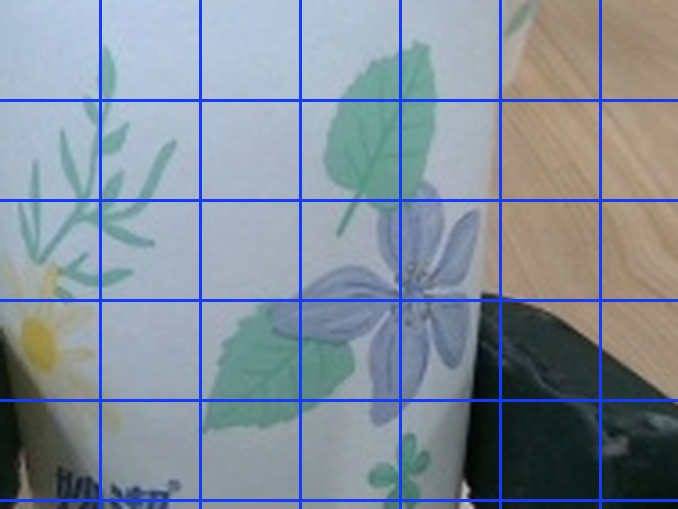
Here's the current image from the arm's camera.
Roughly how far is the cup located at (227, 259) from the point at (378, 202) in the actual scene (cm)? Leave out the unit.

1.5

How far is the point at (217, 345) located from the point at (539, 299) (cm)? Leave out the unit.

20.3

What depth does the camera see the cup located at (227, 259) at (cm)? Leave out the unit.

7.1

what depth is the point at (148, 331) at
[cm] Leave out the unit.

7.2

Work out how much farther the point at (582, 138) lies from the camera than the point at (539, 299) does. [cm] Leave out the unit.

5.4

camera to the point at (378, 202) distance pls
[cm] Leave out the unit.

7.4

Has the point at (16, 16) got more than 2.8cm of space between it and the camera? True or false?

true

